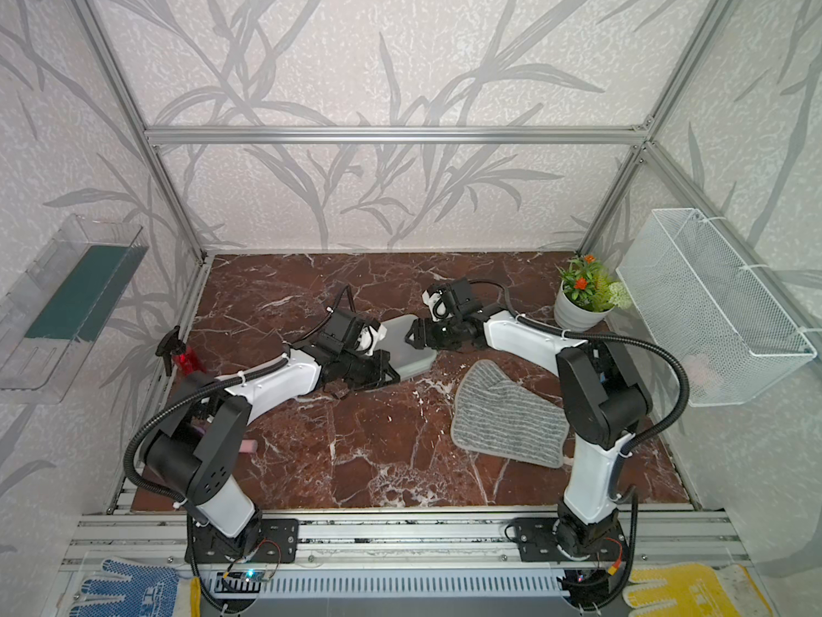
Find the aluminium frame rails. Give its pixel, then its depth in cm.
(123, 549), 75.0 cm
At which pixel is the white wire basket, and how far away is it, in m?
(731, 339), 0.624 m
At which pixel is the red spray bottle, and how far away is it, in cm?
(172, 349), 85.7 cm
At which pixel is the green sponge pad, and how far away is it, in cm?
(84, 303), 64.1 cm
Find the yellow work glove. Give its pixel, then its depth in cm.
(691, 590), 69.8 cm
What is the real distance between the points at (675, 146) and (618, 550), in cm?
84.5
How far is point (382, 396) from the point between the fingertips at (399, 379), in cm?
10.1
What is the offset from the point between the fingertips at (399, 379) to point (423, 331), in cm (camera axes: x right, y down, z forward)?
5.1, -10.3, 0.3
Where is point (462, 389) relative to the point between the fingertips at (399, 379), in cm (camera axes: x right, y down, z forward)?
15.1, 4.1, 8.1
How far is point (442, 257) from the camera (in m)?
1.225
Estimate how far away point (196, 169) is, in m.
1.048
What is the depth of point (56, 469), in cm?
72.5
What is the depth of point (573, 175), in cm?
107.3
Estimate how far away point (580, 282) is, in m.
0.951
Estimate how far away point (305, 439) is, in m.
0.874
